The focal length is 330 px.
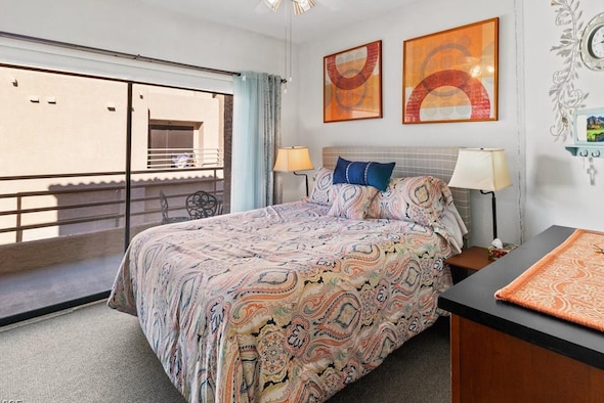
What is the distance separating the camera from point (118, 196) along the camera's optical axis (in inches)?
163

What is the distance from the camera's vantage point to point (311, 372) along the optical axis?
149cm

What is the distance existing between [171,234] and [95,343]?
96 cm

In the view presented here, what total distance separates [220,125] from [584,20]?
131 inches

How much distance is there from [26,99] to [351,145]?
3.34m

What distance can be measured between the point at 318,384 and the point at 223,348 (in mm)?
517

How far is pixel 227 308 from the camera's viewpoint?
1.32 metres

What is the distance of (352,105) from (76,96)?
3034 millimetres

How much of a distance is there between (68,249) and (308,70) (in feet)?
11.6

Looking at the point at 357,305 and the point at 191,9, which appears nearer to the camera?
the point at 357,305

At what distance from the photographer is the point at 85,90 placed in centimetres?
360

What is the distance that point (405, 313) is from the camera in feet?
6.65

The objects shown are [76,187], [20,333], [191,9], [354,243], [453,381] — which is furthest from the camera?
[76,187]

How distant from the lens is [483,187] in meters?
2.28

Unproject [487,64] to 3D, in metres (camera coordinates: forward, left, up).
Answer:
(2.68, -1.47, 1.08)

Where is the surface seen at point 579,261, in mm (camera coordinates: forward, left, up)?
(1252, -1014, -219)

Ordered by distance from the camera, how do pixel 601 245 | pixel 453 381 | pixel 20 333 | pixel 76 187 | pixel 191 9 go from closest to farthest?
pixel 453 381, pixel 601 245, pixel 20 333, pixel 191 9, pixel 76 187

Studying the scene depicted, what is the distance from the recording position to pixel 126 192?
125 inches

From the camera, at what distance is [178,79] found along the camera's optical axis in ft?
10.7

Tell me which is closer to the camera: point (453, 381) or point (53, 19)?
point (453, 381)

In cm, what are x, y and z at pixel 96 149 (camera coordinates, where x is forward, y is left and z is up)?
(384, 242, 61)

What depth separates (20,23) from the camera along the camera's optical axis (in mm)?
2414

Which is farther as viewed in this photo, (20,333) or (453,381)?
(20,333)
